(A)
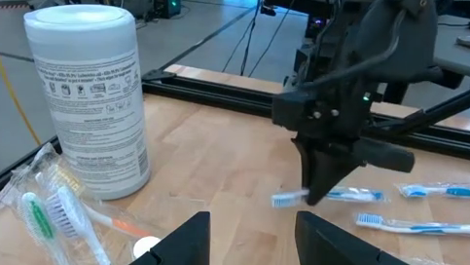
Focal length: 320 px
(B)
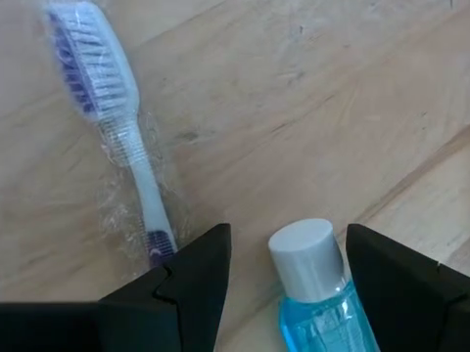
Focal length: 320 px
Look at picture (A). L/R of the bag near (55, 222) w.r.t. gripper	left
